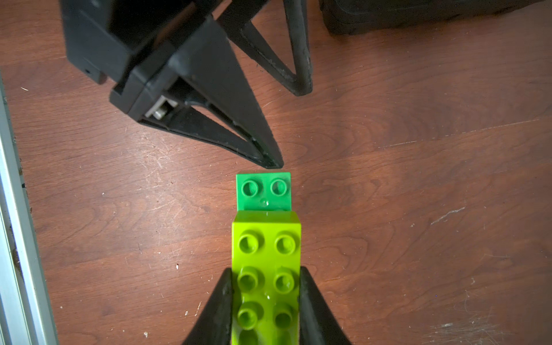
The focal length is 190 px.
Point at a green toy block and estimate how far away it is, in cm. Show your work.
Location: (265, 233)
Edges: (232, 277), (298, 277)
Span in the image = 298 - 232 = 66 px
Real span: about 2.9 cm
Distance = focal length * real span / span in the image = 190 * 2.9 / 66 = 8.3 cm
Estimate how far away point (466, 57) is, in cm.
25.4
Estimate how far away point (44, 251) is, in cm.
23.3
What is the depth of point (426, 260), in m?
0.267
